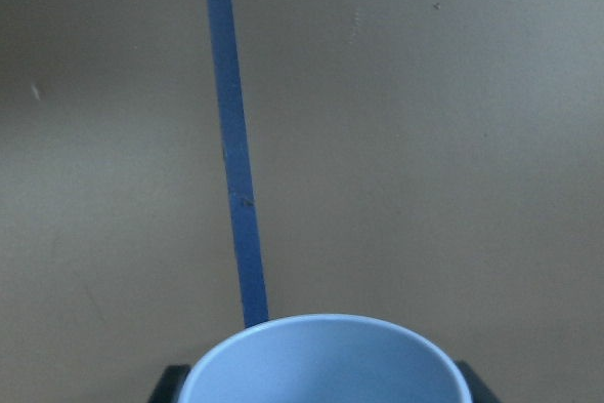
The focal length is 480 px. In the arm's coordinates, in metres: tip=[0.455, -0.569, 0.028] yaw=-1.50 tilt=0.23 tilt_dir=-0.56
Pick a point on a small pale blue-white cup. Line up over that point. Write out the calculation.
Small pale blue-white cup: pixel (307, 384)
Where the gripper would land: (313, 380)
Offset right in the picture ≈ -0.005 m
Offset up in the picture ≈ 0.003 m
Picture right, in the arm's axes = (cos(yaw), sin(yaw)) = (cos(-1.50), sin(-1.50)) = (0.071, -0.997)
Picture up, in the arm's axes = (-sin(yaw), cos(yaw)) = (0.997, 0.071)
Move = offset right × picture right + offset up × picture up = -0.005 × (0.071, -0.997) + 0.003 × (0.997, 0.071) = (0.003, 0.005) m
Target = tip + move = (0.455, -0.569) + (0.003, 0.005) = (0.458, -0.564) m
Length of the move = √(0.003² + 0.005²) = 0.006 m
Already lined up (within 0.02 m)? 0.006 < 0.02, so yes
